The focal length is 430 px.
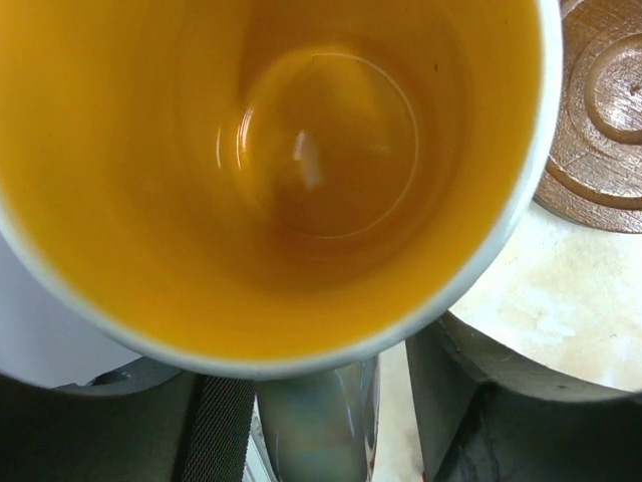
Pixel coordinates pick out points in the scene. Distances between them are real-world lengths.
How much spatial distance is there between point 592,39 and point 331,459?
172mm

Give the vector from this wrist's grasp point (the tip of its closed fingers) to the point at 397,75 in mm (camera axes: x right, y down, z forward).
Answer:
(22, -77, 0)

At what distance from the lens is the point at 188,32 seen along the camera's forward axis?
0.116 meters

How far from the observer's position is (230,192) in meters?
0.149

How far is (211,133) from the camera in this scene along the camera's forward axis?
0.464 feet

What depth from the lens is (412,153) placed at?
157 millimetres

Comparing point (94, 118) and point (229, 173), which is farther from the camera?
point (229, 173)

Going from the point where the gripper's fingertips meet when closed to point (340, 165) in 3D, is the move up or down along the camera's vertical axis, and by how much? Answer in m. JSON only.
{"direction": "up", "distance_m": 0.048}

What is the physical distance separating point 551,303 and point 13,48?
7.56 inches

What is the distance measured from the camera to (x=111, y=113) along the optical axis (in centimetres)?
9.3

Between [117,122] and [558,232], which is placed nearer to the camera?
[117,122]

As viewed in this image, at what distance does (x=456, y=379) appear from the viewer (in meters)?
0.089

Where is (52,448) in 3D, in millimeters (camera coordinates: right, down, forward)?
(-27, 21, 43)

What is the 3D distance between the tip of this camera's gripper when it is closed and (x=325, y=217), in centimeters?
3.3

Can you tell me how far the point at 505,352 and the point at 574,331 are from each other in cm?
11.4

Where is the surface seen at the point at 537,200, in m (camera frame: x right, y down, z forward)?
(0.087, -0.016, 0.171)

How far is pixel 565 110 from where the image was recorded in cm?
16.2

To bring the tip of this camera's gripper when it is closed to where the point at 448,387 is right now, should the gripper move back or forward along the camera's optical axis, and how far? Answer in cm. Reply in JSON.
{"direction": "back", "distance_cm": 5.4}

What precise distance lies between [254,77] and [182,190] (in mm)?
60

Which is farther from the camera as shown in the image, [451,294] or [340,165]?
[340,165]

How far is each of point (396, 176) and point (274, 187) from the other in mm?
46

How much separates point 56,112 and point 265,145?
0.298 feet

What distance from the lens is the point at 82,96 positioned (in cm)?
8.5

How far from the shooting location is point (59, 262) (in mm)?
63

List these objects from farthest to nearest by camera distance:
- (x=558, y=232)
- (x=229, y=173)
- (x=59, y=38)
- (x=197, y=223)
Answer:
(x=558, y=232), (x=229, y=173), (x=197, y=223), (x=59, y=38)

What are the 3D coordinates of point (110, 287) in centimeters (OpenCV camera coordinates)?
(-3.2, 0.7, 6.7)

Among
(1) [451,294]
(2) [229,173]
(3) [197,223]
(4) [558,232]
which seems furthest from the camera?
(4) [558,232]
